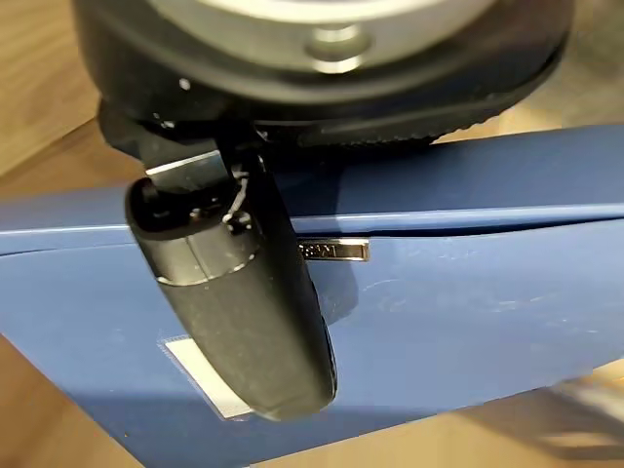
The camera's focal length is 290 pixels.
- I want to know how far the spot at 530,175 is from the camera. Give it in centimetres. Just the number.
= 9.3
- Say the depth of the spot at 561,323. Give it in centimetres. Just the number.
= 12.0
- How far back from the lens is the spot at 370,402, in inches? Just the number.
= 6.4
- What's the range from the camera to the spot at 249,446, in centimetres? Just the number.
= 18.9
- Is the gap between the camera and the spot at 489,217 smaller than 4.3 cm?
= no
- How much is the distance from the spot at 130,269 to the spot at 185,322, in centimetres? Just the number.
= 5.4
